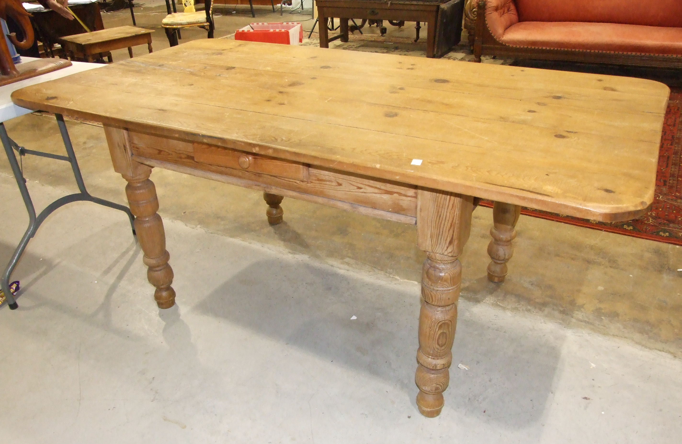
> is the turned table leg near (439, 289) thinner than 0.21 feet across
no
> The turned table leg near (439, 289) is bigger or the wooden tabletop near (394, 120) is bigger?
It'd be the wooden tabletop.
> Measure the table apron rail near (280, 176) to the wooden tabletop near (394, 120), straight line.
1.2 feet or so.
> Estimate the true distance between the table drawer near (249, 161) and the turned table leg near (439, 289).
Roughly 2.1 feet.
